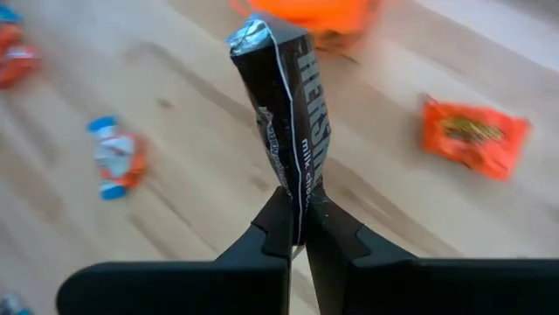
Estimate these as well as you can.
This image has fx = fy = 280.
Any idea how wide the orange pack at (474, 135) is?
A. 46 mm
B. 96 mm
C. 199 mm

A

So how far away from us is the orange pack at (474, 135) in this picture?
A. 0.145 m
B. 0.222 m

B

